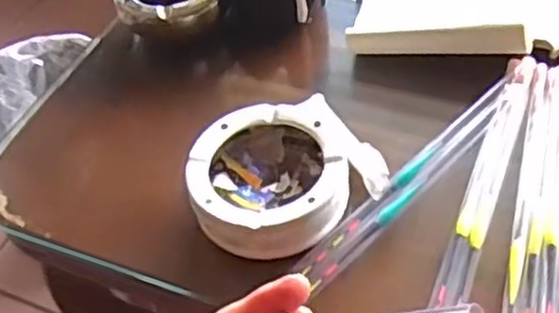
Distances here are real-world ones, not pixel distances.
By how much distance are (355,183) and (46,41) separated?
682 mm

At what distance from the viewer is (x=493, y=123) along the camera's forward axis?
0.696 meters

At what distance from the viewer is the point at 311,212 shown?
1.984ft

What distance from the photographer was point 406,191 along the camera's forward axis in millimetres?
648

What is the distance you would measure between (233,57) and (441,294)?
0.422 m

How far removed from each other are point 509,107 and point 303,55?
0.266m

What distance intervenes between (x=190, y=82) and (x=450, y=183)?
0.366 meters

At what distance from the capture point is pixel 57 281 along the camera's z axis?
0.859 m

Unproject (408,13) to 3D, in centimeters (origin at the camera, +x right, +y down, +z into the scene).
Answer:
(15.2, -16.8, 83.3)

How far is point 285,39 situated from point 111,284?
365 mm

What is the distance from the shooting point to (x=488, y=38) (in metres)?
0.720

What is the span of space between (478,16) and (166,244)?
17.13 inches

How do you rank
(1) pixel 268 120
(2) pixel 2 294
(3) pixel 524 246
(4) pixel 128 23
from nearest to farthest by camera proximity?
(3) pixel 524 246 → (1) pixel 268 120 → (4) pixel 128 23 → (2) pixel 2 294

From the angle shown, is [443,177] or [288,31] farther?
[288,31]

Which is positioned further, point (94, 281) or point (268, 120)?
point (94, 281)

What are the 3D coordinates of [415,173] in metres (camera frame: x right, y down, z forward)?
(0.125, 0.016, 0.658)

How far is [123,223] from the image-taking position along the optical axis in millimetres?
752

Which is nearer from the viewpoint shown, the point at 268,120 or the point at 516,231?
the point at 516,231

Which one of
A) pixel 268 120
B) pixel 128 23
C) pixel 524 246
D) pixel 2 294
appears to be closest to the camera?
pixel 524 246

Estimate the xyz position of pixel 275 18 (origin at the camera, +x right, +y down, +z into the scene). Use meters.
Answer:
(-0.005, -0.164, 0.844)

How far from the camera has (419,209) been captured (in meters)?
0.636

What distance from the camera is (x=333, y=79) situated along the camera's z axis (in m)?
0.915

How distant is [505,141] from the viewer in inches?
26.75
